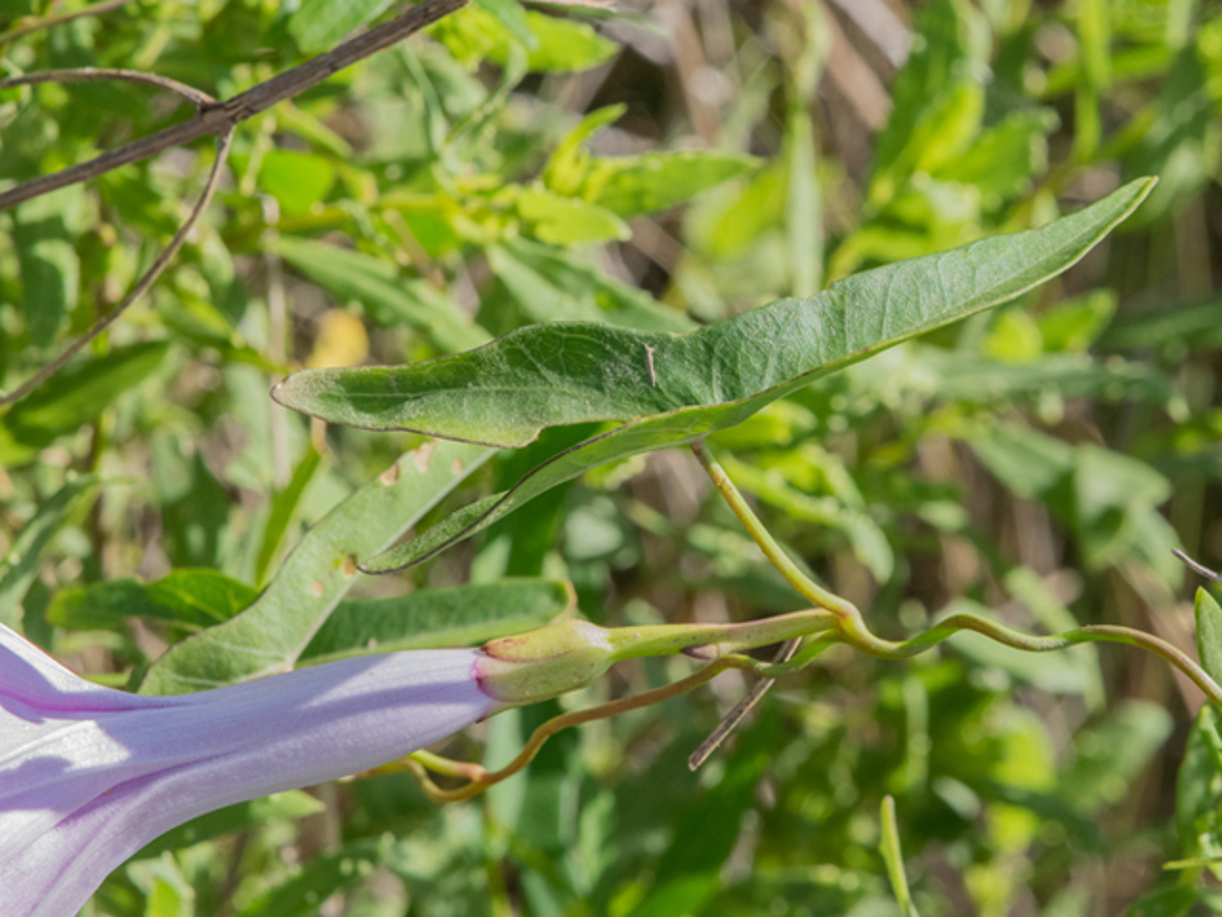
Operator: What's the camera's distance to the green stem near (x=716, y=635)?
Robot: 5.6 inches
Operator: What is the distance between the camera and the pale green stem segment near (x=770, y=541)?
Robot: 5.6 inches
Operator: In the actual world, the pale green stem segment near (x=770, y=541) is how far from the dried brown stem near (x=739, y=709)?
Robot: 0.6 inches
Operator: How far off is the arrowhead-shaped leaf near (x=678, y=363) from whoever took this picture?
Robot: 5.5 inches
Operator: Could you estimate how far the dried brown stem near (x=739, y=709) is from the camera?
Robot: 5.9 inches
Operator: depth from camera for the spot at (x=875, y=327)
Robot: 5.4 inches
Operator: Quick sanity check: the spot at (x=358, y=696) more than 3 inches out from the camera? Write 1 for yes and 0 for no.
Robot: 1
